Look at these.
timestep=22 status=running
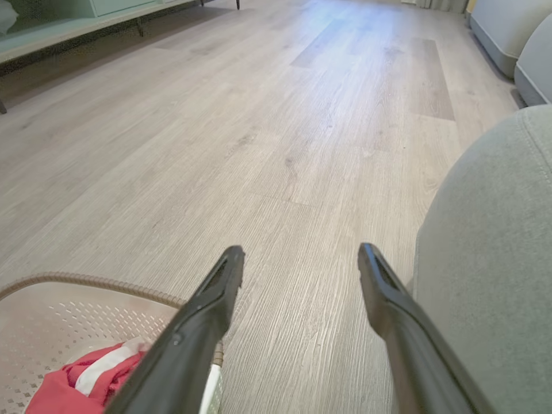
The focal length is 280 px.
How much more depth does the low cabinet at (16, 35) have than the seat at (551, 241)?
Approximately 927 mm
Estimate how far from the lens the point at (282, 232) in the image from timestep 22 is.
Approximately 609 mm
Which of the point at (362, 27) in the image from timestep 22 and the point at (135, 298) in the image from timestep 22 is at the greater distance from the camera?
The point at (362, 27) in the image from timestep 22
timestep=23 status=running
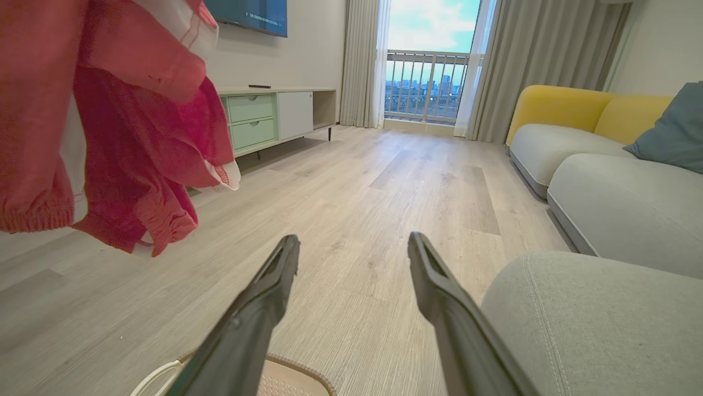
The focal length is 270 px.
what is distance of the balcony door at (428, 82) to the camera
Approximately 3725 mm
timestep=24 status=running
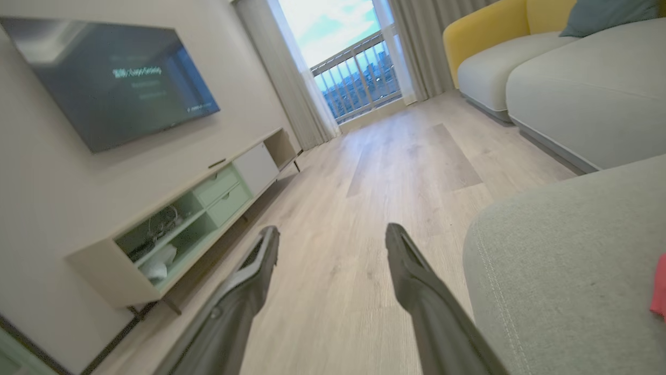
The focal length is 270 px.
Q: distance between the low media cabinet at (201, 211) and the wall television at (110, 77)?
Approximately 1017 mm
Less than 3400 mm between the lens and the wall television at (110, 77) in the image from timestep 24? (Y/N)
Y
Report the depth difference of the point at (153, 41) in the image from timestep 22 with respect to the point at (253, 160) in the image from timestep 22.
Approximately 916 mm
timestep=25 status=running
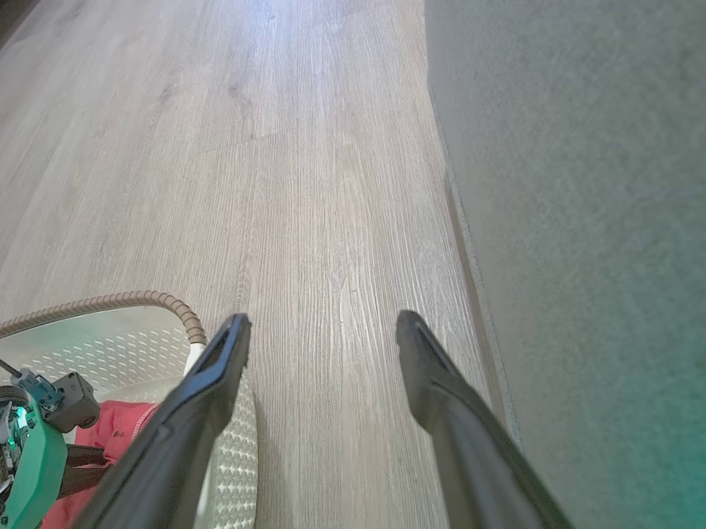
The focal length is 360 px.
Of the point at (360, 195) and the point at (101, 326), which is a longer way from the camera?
The point at (360, 195)
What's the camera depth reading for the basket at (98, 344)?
Approximately 305 mm
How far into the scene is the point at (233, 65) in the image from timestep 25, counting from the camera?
Approximately 727 mm
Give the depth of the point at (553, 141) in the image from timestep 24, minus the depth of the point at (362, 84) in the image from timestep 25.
412 mm
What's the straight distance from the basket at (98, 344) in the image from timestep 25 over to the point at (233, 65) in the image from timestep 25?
Approximately 639 mm
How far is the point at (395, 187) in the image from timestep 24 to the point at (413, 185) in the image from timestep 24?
Approximately 111 mm
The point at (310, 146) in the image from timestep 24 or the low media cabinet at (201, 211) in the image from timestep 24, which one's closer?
The low media cabinet at (201, 211) in the image from timestep 24
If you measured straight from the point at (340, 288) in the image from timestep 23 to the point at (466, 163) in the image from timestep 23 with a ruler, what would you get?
Approximately 1929 mm
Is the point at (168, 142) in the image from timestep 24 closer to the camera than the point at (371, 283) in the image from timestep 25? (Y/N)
N
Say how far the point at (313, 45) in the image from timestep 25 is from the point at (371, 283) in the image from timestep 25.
Approximately 529 mm
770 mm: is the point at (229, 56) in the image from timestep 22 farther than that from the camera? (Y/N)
Y
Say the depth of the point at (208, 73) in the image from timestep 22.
Approximately 1307 mm
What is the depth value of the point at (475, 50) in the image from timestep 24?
Approximately 2442 mm
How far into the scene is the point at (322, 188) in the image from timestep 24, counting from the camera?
Approximately 2077 mm
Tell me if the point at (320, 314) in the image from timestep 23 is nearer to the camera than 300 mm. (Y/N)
N
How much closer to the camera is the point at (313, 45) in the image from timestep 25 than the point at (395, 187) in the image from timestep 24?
839 mm
